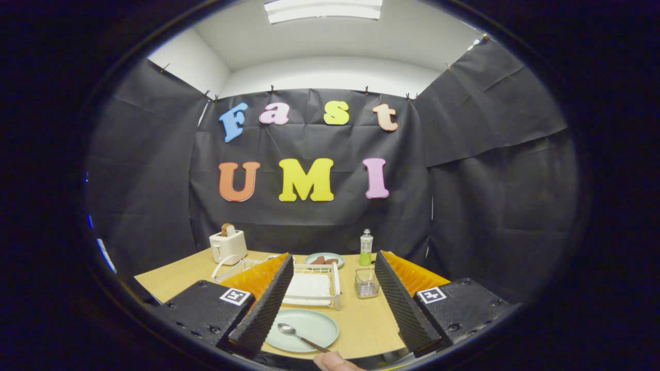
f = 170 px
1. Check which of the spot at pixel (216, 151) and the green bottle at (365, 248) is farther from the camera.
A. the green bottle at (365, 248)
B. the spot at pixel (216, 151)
B. the spot at pixel (216, 151)
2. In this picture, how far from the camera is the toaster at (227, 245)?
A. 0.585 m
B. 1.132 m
A. 0.585 m
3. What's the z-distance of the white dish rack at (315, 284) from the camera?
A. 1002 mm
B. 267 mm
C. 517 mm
C. 517 mm
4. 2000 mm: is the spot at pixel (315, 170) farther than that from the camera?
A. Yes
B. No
B. No
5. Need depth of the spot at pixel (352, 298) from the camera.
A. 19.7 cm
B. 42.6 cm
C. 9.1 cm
B. 42.6 cm
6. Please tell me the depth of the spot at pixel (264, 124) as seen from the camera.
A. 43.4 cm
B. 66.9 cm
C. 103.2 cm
C. 103.2 cm
